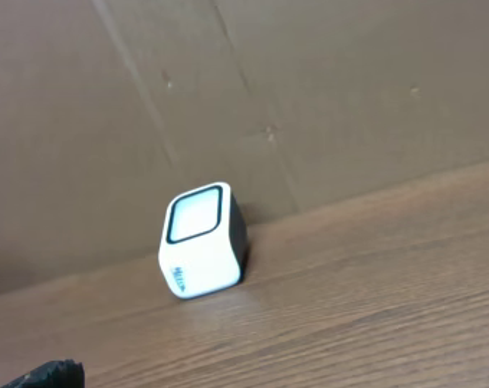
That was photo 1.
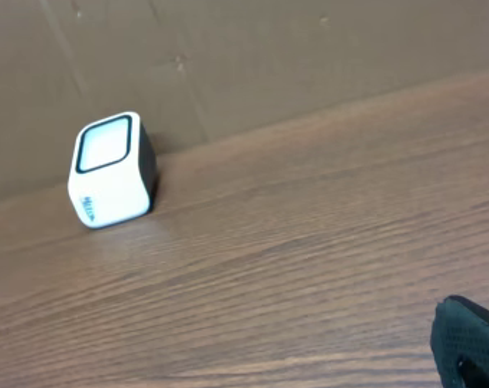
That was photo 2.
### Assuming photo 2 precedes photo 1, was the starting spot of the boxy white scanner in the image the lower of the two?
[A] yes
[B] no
[B] no

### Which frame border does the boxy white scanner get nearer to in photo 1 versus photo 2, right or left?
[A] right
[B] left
[A] right

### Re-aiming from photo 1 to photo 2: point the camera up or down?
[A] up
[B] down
[B] down

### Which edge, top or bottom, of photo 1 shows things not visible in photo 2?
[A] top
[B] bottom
[A] top

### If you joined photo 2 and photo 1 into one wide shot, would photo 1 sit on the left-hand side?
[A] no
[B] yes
[B] yes

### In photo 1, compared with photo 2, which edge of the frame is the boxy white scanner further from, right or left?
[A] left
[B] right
[A] left

